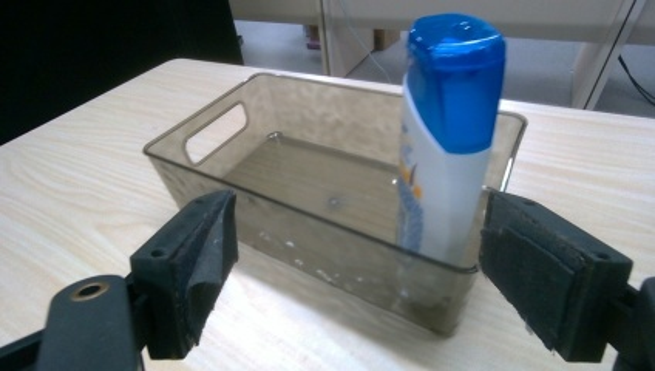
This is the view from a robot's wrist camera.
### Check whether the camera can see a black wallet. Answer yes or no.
no

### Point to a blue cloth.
This image doesn't seem to have a blue cloth in it.

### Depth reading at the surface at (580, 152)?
Roughly 331 mm from the viewpoint.

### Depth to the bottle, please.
133 mm or so.

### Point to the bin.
(309, 232)

